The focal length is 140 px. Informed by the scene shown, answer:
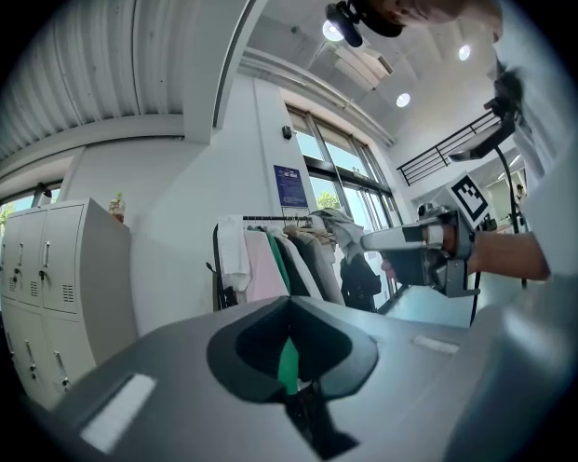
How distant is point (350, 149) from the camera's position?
3.202m

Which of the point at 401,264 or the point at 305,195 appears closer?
the point at 401,264

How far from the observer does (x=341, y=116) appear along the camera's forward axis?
112.19 inches

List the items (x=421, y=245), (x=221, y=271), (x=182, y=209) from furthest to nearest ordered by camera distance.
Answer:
(x=182, y=209) > (x=221, y=271) > (x=421, y=245)

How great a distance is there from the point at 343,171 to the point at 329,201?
78.3cm

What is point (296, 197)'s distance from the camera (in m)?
1.256

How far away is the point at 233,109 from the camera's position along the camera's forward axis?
125.8 cm

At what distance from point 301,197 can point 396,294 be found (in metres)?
3.018

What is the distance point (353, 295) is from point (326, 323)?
124.6 cm

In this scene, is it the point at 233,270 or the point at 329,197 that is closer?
the point at 233,270

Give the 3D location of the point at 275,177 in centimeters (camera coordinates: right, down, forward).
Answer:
(-12.7, -48.4, 121.7)

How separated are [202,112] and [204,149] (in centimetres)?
30.7

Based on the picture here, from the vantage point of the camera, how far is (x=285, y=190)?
122.3cm

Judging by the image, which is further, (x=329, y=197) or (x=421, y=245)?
(x=329, y=197)

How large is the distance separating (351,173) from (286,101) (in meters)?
2.091

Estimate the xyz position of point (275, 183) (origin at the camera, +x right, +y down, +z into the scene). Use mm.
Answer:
(-116, -425, 1201)

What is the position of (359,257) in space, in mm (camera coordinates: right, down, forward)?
(608, 229, 1117)

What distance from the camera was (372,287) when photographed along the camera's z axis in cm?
106.4

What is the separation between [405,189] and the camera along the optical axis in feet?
12.231

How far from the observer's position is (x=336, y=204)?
208.6 centimetres

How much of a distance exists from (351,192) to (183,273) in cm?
269.0

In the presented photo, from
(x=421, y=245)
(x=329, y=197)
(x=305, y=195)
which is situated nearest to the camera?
(x=421, y=245)

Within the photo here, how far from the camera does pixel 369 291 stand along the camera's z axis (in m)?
1.057
